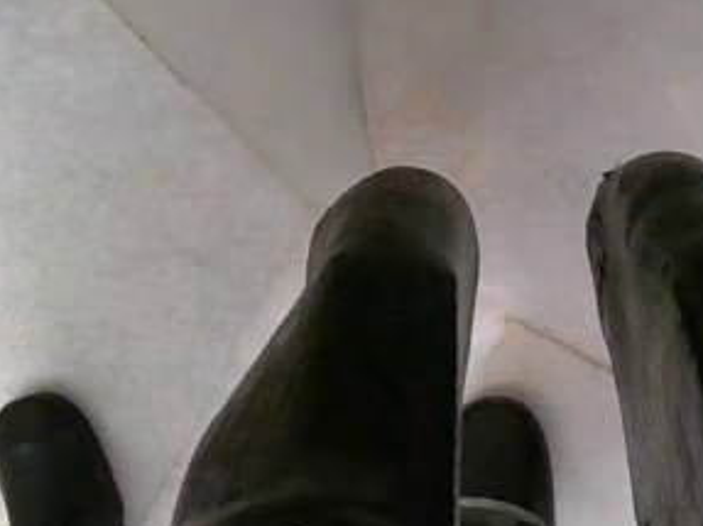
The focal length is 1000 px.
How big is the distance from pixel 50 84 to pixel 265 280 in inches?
7.81

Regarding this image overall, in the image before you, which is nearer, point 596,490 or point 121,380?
point 596,490

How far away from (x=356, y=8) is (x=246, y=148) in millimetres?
118

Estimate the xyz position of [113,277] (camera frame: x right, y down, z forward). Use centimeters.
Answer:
(-15.8, 1.1, 70.5)

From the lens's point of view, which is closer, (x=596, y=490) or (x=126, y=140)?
(x=596, y=490)

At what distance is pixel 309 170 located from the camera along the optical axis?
681 millimetres

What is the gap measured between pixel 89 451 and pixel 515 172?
1.109 feet

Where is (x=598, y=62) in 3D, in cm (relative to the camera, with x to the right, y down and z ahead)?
(16.1, -13.2, 64.8)

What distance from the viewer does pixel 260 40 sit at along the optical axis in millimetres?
690

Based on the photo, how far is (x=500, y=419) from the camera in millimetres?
642

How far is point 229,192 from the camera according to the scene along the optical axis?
691 mm

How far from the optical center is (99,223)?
0.708 m

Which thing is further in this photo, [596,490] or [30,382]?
[30,382]

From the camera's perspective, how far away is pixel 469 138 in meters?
0.662

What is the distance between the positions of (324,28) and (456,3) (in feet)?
0.293

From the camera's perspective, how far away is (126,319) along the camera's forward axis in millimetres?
703

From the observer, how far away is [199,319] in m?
0.693

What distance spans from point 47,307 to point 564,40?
39.0 centimetres

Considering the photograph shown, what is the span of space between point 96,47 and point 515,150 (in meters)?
0.290

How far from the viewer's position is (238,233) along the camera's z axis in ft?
2.260

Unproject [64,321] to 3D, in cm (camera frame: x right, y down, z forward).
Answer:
(-19.2, 4.1, 71.2)
